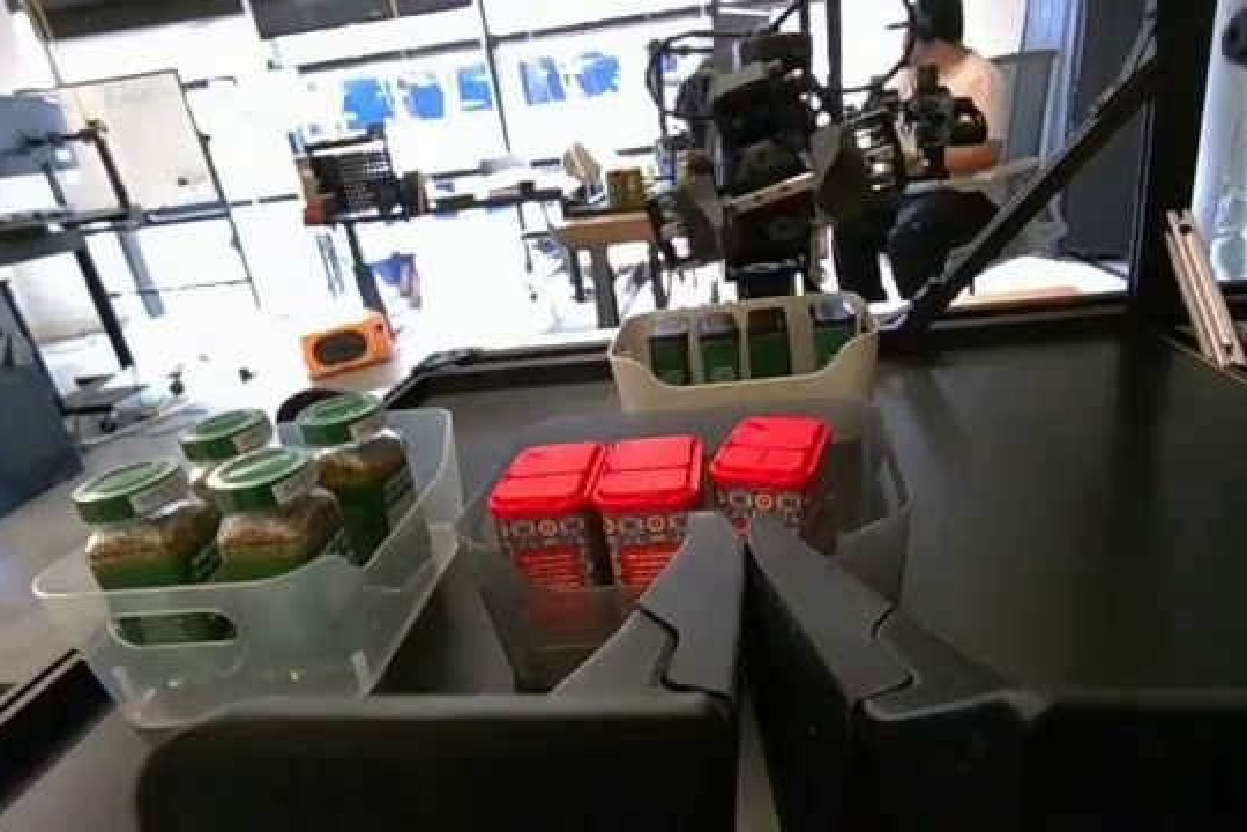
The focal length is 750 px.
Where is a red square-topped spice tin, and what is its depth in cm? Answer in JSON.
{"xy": [767, 461], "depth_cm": 33.7}
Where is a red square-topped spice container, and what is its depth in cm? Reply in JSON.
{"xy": [543, 511], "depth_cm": 34.5}
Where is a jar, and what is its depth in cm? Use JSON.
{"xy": [280, 530], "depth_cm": 33.2}
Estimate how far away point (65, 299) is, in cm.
369.0
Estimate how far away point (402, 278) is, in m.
3.65
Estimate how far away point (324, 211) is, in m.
3.29
